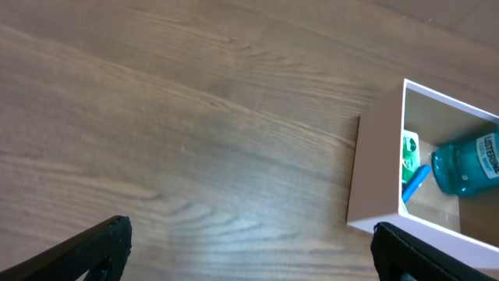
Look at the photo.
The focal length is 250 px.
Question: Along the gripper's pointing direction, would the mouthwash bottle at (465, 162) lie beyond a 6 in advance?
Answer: yes

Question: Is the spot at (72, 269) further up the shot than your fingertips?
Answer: no

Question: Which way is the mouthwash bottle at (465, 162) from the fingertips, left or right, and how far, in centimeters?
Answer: right 31.8 cm

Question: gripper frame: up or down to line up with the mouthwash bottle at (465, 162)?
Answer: down

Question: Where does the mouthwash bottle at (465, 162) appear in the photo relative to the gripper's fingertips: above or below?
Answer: above

